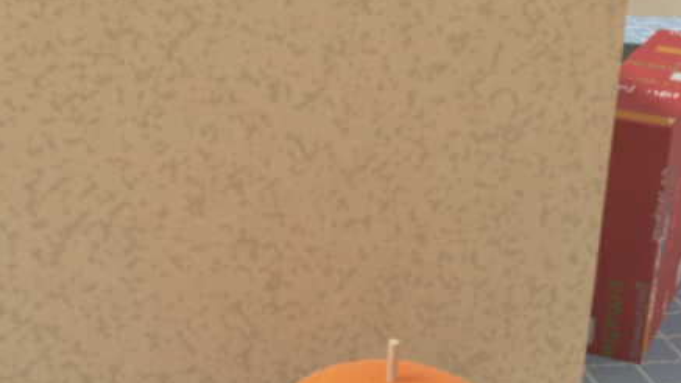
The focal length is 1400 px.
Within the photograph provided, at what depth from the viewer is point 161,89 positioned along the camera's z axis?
35.9cm

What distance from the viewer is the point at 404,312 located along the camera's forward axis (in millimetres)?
395

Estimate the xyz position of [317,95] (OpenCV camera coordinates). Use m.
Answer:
(-0.006, -0.025, 0.368)

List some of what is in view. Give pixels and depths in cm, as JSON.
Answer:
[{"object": "box", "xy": [658, 184], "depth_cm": 47.7}]

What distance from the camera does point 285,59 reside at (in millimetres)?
363

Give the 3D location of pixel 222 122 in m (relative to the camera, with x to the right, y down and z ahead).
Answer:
(-0.031, -0.018, 0.365)

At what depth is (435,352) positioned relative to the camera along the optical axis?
0.402m

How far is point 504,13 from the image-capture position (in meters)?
0.371

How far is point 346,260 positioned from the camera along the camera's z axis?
38.6 centimetres

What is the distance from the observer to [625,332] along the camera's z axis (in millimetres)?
497

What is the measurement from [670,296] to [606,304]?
6.2 cm

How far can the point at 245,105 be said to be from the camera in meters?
0.365
